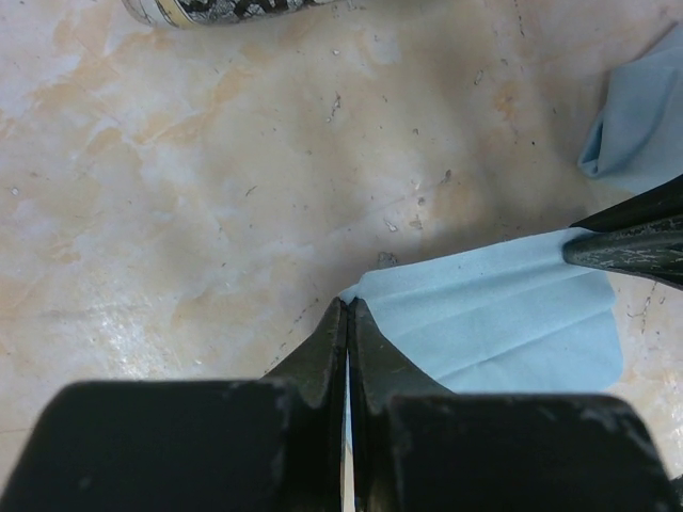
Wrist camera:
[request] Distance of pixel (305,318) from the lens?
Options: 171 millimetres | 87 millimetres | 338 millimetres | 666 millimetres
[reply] 171 millimetres
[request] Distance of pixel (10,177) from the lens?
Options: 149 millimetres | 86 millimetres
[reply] 149 millimetres
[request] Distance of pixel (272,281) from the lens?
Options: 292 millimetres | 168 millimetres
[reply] 168 millimetres
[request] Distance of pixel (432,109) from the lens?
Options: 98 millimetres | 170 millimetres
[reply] 170 millimetres
